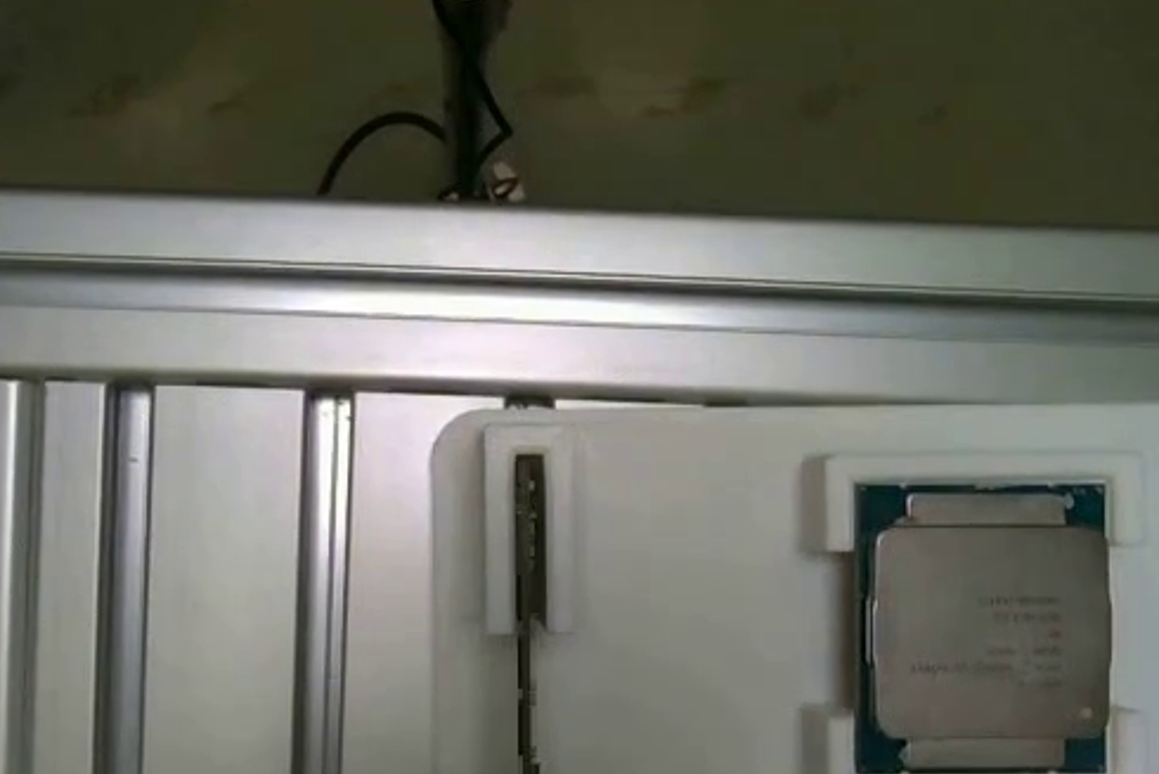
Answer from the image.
(1) Measure the width of the square processor chip seen at (985, 581) from the image. Use cm.
Solution: 4.4 centimeters
(2) Compute the depth of the square processor chip seen at (985, 581) in camera coordinates. Use cm.
Solution: 16.4 centimeters
